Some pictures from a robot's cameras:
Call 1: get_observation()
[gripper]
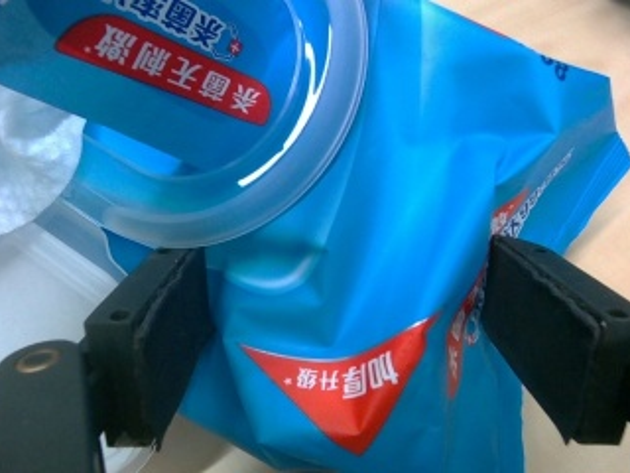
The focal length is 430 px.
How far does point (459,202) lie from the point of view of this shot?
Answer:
81 mm
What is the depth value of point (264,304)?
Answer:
80 mm
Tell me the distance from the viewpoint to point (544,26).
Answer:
195 mm
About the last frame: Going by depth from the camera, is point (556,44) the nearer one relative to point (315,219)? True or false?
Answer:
false
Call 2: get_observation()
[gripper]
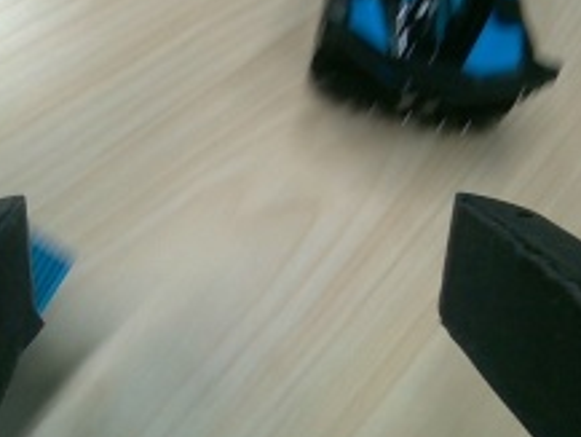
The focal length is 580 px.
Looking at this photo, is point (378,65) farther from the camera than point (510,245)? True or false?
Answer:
true
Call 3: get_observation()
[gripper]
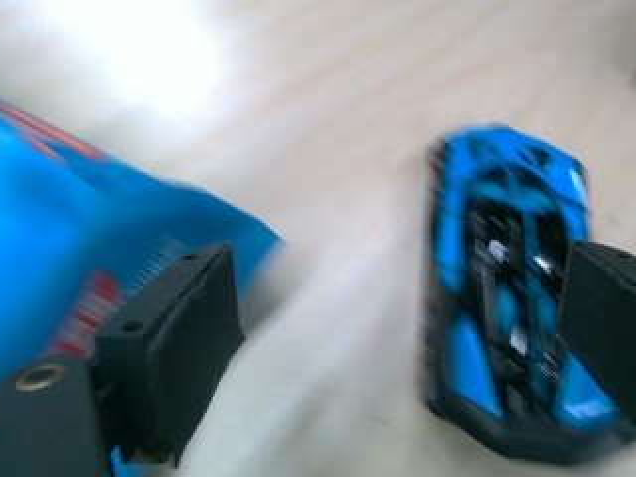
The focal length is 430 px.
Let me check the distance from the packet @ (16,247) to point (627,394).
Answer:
154 mm
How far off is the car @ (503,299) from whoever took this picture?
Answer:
153 mm
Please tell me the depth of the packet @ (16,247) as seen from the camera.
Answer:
132 mm
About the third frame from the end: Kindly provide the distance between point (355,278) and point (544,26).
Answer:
183 mm
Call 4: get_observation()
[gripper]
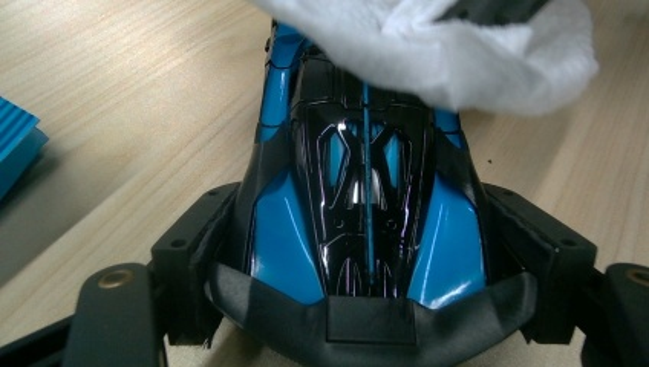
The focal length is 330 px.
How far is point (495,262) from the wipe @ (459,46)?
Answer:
56 mm
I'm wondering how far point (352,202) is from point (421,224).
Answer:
16 mm
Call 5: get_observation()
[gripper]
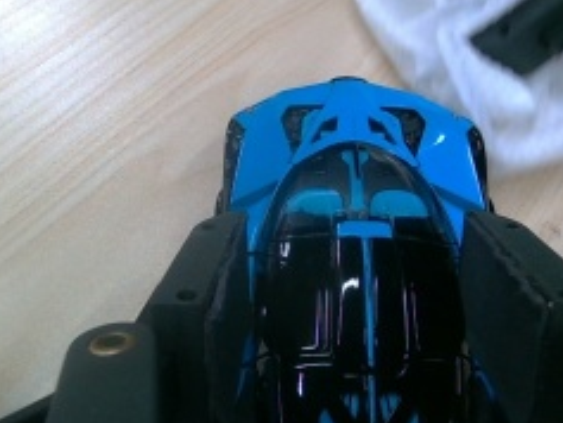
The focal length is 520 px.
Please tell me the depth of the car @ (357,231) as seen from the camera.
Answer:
94 mm
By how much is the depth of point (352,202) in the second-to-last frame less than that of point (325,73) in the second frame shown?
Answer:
125 mm
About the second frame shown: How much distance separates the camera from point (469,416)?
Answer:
156 mm
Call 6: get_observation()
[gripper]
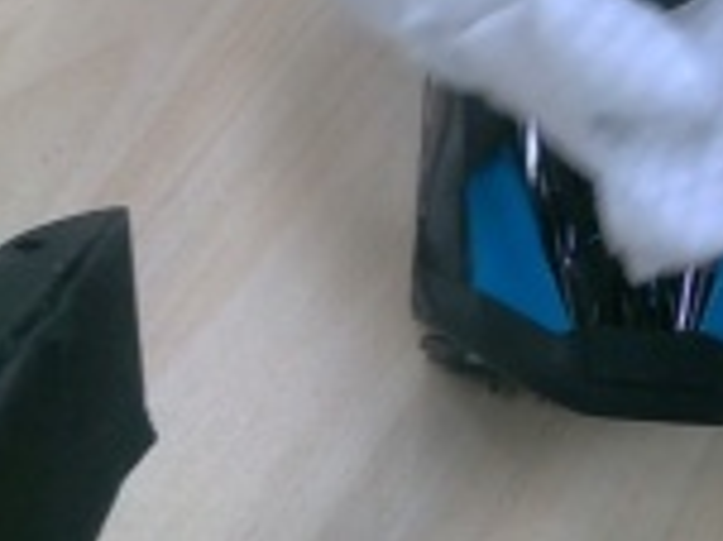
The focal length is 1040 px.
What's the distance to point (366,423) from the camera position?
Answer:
173 mm
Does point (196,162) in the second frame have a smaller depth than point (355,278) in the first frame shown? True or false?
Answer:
false
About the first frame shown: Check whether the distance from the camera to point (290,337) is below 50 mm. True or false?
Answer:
false
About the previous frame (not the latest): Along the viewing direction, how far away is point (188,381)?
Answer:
69 mm
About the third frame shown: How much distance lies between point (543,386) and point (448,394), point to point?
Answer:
31 mm
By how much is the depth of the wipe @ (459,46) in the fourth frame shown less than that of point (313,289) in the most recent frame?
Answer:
95 mm
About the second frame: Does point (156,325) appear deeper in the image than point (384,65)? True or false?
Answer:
false
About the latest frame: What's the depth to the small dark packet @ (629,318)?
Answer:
151 mm
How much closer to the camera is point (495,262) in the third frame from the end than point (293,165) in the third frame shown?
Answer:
148 mm
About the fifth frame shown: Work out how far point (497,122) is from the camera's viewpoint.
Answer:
145 mm
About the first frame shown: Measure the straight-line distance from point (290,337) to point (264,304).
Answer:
8 mm
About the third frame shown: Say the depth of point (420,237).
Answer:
197 mm
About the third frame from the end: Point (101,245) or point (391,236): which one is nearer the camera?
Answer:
point (391,236)
